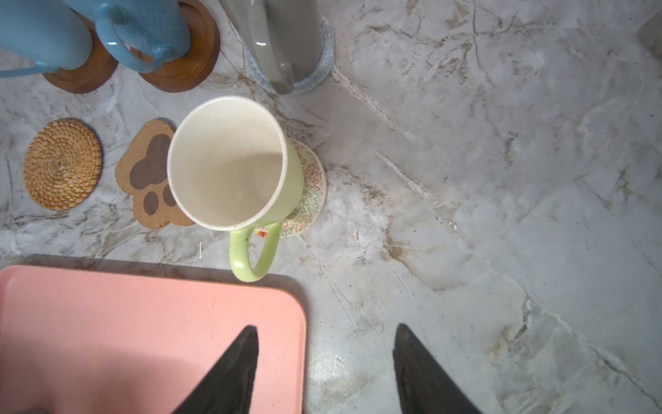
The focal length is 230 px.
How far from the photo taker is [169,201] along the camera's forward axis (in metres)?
0.26

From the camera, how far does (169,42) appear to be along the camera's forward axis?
0.25 meters

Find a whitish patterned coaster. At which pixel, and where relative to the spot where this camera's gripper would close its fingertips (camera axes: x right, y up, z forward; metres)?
[311,187], offset (-0.016, 0.069, 0.152)

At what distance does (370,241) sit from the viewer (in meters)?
0.24

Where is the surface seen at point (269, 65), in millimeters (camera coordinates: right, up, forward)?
(-42, 98, 174)

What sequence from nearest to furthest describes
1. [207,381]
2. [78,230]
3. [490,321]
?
1. [207,381]
2. [490,321]
3. [78,230]

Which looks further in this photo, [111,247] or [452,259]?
[111,247]

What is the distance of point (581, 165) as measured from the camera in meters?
0.23

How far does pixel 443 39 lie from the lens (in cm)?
25.1

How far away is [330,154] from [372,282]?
0.440 feet

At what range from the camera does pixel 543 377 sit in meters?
0.22

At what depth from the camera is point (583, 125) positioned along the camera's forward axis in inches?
9.04

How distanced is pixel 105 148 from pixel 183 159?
21.6cm

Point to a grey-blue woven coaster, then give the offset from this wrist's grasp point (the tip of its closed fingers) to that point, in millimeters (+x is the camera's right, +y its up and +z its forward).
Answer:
[323,68], offset (-3, 192, 162)

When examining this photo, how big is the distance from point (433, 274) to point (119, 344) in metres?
0.35

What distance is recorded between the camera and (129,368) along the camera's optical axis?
0.26 m

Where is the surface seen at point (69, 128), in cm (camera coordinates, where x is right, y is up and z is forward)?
(-31.8, 8.8, 28.8)

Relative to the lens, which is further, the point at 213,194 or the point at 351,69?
the point at 351,69

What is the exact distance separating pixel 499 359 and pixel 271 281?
0.23 m
